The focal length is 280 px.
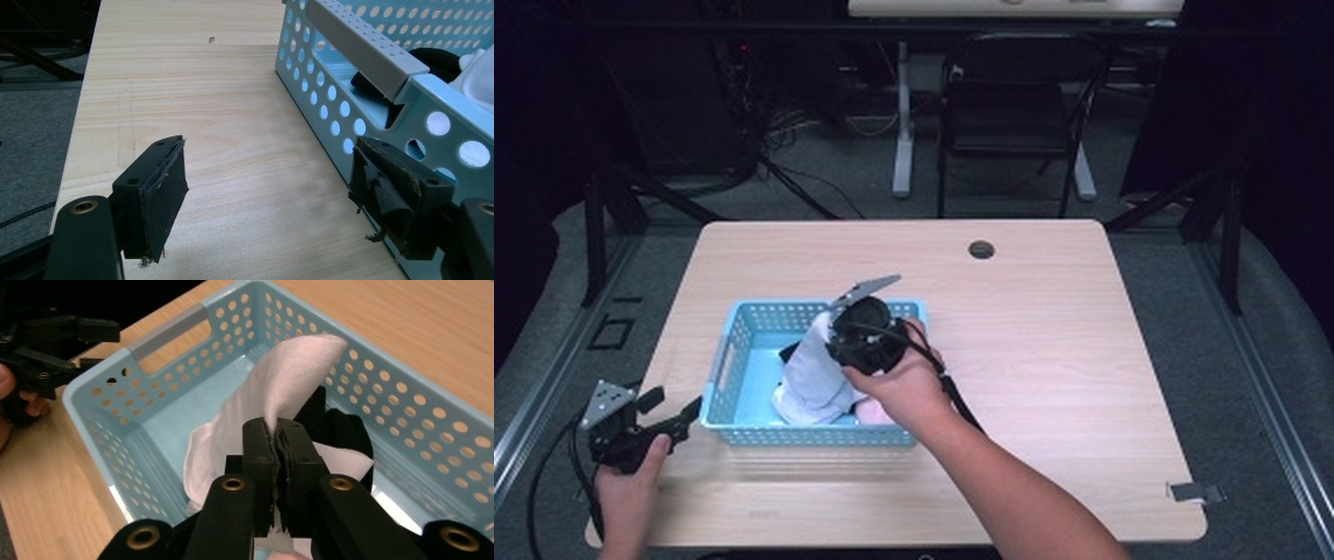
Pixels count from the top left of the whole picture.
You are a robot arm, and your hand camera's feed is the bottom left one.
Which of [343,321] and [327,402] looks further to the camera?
[343,321]

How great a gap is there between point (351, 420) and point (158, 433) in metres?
0.190

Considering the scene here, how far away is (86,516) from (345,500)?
0.265 metres

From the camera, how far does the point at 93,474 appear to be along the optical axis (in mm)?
273

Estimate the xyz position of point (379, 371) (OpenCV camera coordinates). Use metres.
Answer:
(0.102, -0.037, 0.211)

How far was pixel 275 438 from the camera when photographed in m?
0.100

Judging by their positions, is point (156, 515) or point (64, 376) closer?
point (156, 515)

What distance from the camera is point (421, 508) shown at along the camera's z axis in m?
0.221

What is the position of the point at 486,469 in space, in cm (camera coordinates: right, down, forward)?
(16.2, 3.3, 18.4)

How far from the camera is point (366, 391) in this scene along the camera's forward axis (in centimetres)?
23.5

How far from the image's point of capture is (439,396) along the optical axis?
18.2 cm

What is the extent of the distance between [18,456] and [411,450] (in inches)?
15.39

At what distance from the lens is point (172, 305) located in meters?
0.396

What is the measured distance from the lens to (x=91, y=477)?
10.70 inches

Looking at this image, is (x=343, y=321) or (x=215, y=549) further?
(x=343, y=321)

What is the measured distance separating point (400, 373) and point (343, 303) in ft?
0.651

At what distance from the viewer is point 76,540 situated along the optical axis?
0.794ft
